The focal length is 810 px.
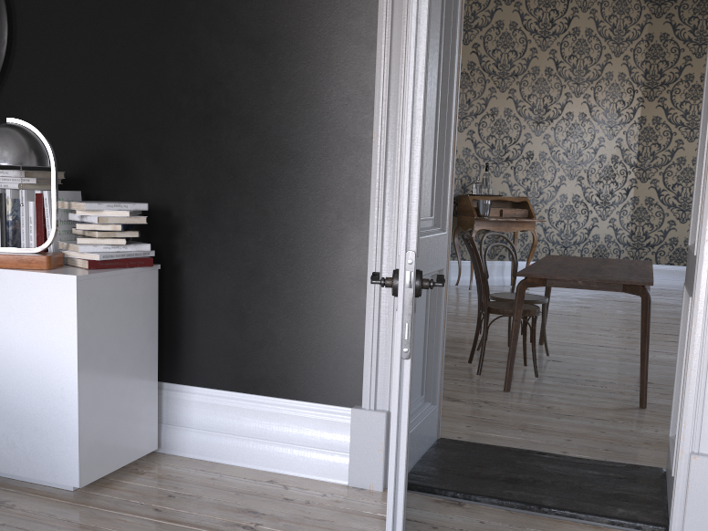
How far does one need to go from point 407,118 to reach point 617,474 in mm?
2186

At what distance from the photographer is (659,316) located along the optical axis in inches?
344

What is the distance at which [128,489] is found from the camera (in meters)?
3.23

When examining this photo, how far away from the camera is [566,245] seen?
11318 millimetres

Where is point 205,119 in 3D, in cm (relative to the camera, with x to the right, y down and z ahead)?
(-64, -63, 352)

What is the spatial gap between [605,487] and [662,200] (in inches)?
346

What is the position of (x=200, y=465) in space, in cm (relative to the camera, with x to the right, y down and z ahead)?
(-68, 89, 354)

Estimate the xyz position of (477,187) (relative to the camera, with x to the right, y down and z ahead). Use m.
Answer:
(1.59, -1.00, 10.54)

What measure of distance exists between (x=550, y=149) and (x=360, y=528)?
8.94 metres

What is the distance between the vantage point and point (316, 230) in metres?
3.39

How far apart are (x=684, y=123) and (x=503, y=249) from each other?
9.83 ft

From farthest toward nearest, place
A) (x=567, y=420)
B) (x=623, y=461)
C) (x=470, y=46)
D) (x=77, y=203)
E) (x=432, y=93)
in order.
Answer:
(x=470, y=46) → (x=567, y=420) → (x=623, y=461) → (x=432, y=93) → (x=77, y=203)

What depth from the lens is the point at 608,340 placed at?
711 cm

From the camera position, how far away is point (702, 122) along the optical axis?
344cm

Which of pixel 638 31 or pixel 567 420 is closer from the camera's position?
pixel 567 420

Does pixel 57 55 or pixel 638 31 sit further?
pixel 638 31

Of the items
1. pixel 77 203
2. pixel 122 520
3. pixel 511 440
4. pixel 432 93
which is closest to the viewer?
pixel 122 520

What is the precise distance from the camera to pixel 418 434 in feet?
11.9

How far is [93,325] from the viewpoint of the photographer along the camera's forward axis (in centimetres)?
313

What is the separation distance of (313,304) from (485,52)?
26.5ft

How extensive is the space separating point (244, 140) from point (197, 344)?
0.93 m

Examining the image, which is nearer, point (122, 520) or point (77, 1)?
point (122, 520)

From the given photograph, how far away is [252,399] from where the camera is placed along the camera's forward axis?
11.6ft
